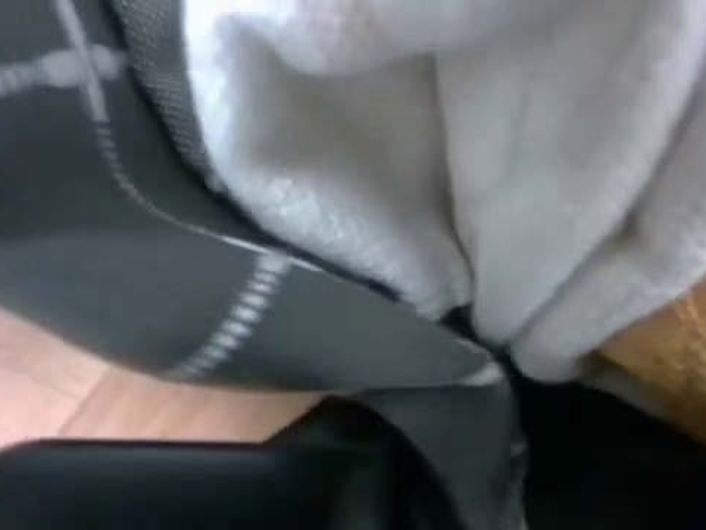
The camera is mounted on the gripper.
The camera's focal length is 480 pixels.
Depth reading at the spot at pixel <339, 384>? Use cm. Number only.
7.5
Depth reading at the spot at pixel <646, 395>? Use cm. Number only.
6.5
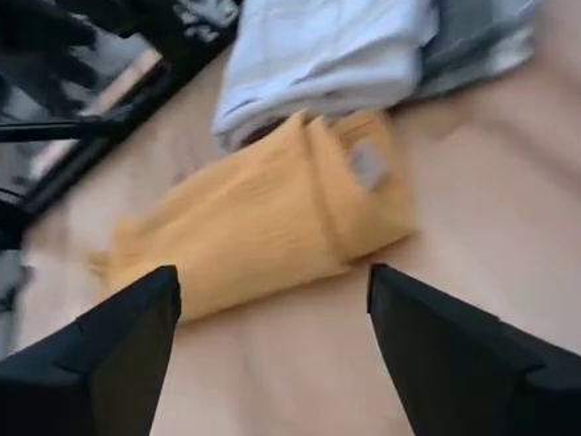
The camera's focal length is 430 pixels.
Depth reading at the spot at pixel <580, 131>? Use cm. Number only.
26.6
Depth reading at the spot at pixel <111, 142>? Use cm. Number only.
57.2
